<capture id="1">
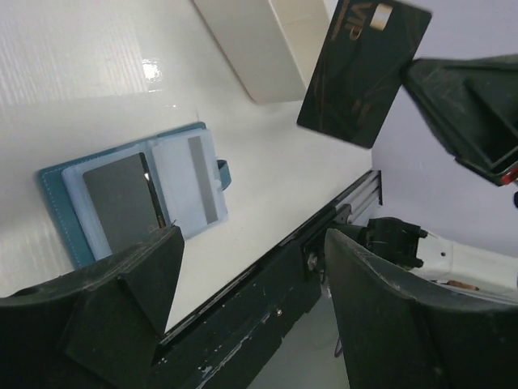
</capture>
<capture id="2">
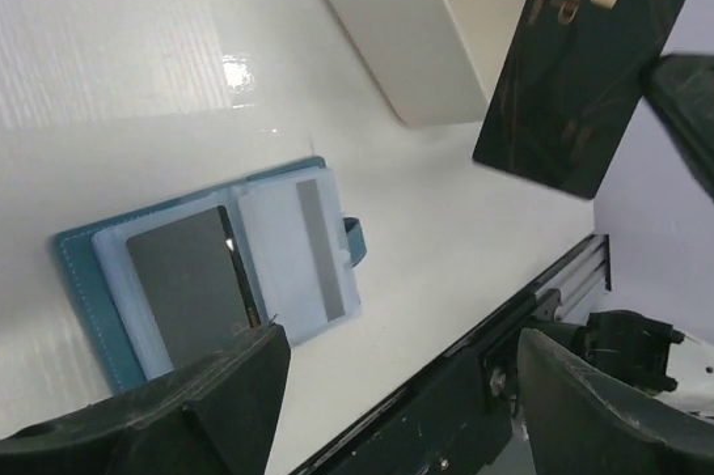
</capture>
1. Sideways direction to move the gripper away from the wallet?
right
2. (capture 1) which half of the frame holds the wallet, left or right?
left
